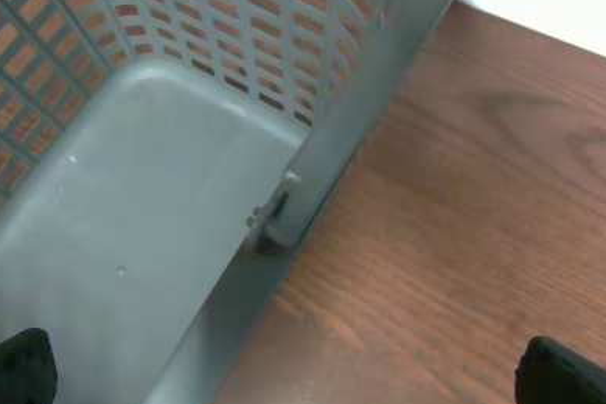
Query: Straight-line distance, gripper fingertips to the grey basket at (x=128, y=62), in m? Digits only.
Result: 0.421
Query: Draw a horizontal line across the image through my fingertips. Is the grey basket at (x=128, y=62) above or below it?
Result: above
